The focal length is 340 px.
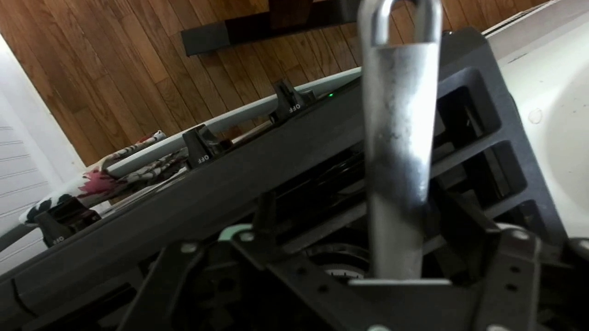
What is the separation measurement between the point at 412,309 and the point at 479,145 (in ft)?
0.622

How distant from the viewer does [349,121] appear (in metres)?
0.232

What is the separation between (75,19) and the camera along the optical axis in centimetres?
110.0

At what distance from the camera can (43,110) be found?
1125 millimetres

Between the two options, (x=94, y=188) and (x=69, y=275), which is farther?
(x=94, y=188)

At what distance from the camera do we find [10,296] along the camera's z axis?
0.236m

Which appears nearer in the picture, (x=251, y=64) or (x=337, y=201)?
(x=337, y=201)

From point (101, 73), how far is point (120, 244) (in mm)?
1102

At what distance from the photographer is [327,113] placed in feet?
0.768

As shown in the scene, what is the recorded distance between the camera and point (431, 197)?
11.09 inches

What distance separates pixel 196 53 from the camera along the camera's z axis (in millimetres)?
1002

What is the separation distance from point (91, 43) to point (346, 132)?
3.915 feet

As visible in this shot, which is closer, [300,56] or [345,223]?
[345,223]

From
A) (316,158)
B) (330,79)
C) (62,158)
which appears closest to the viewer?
(316,158)

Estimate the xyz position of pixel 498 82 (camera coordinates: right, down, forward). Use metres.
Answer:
(0.138, -0.059, 0.232)

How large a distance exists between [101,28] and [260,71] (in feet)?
1.748

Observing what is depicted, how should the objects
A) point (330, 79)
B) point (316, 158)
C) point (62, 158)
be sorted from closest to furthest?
point (316, 158)
point (330, 79)
point (62, 158)

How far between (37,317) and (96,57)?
43.42 inches

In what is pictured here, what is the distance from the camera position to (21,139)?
3.241ft

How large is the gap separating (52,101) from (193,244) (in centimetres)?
131.7

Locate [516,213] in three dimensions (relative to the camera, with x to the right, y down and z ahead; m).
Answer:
(0.168, 0.035, 0.258)

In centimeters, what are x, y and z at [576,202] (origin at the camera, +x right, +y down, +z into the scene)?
(23.8, 3.0, 28.8)

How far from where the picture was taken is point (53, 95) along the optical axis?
3.728ft
